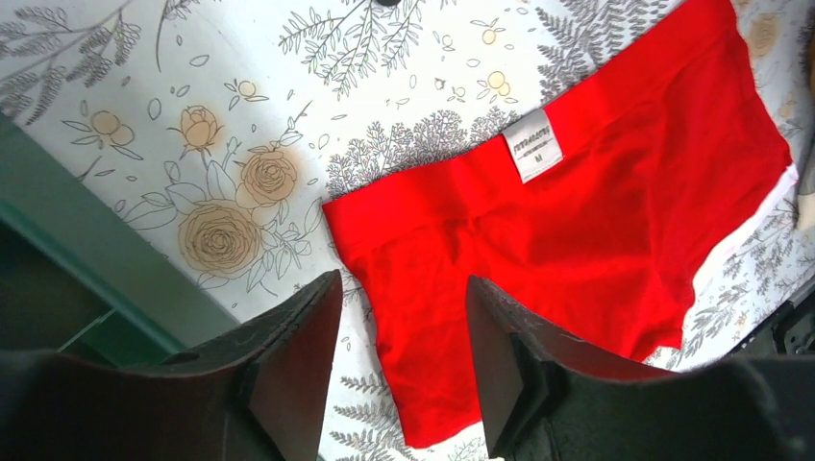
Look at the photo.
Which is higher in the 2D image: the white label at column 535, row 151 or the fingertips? The white label at column 535, row 151 is higher in the 2D image.
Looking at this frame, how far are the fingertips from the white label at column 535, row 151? 0.151 m.
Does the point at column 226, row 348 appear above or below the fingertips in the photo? In the photo, the point at column 226, row 348 is below the fingertips.
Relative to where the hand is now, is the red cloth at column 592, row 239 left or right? Right for the red cloth at column 592, row 239.
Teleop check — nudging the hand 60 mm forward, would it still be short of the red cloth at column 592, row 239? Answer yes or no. yes
